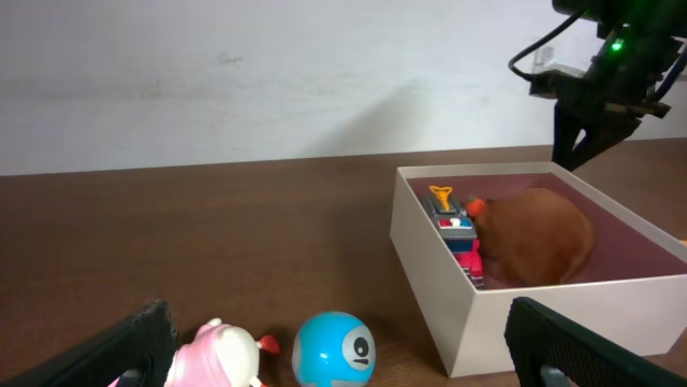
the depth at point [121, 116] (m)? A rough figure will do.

0.54 m.

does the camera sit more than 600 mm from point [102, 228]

No.

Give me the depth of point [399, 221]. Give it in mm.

384 mm.

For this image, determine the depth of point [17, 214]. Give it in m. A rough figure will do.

0.45 m.

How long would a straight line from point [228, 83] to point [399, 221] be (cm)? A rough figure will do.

36 cm.

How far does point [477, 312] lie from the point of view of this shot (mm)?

229 mm.

